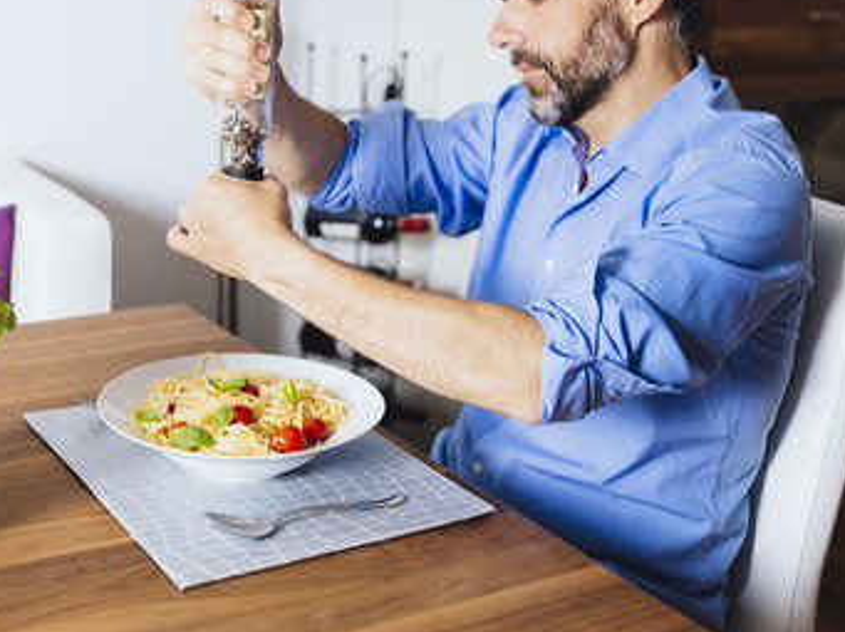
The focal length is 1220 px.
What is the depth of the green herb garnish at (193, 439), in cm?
113.4
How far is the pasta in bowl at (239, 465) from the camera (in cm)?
122.5
